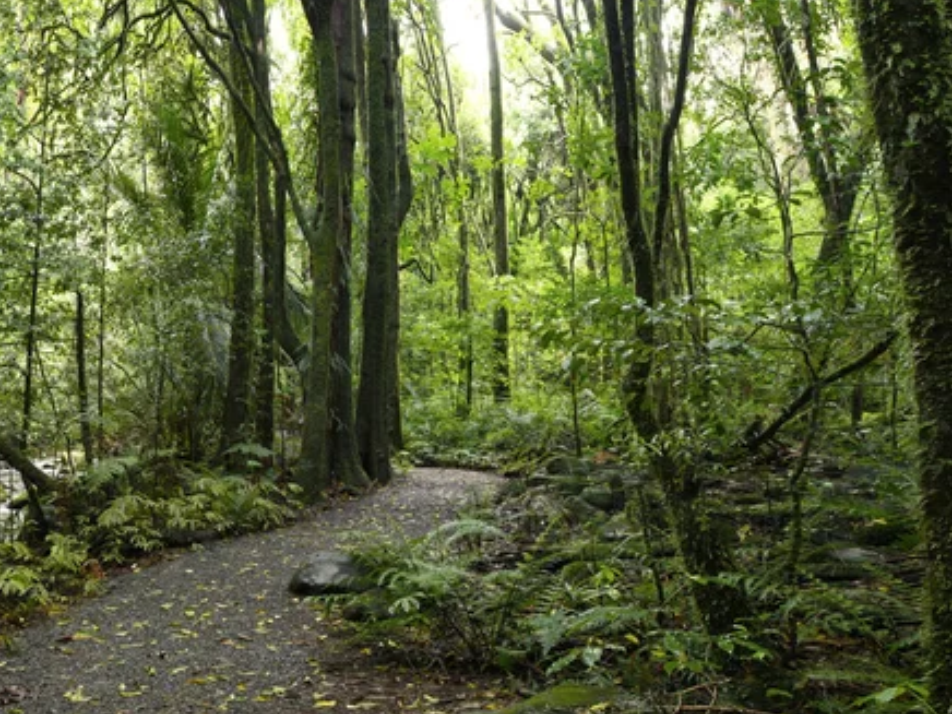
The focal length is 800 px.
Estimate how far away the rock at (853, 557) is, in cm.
411.9
